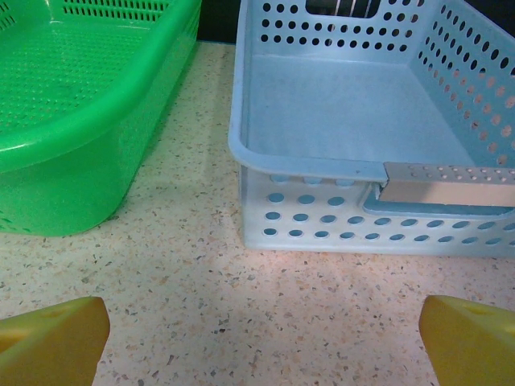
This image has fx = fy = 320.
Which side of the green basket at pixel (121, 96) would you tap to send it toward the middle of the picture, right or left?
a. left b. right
a.
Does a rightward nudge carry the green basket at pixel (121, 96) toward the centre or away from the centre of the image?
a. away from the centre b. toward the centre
b.
